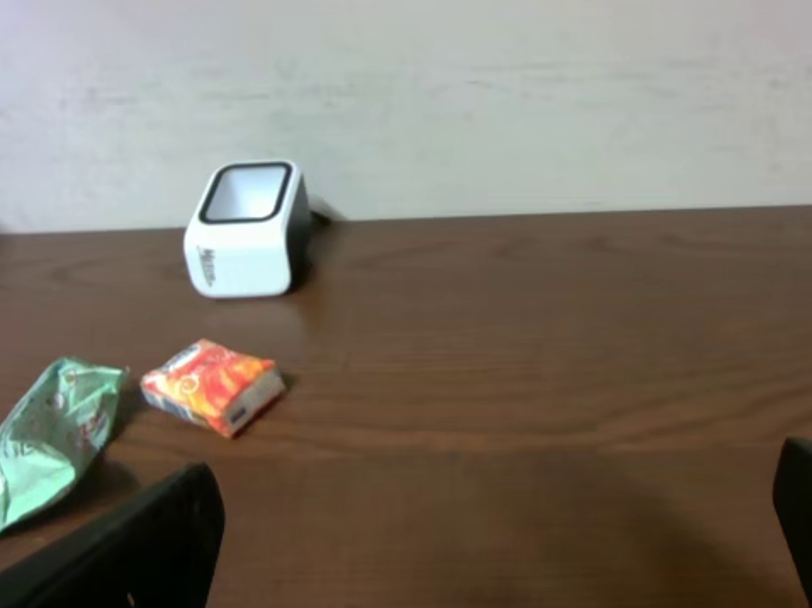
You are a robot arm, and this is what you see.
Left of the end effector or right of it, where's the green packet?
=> Left
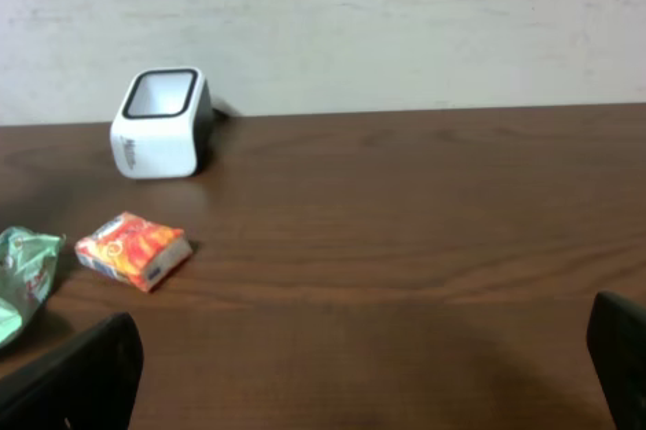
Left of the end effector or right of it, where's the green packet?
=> Left
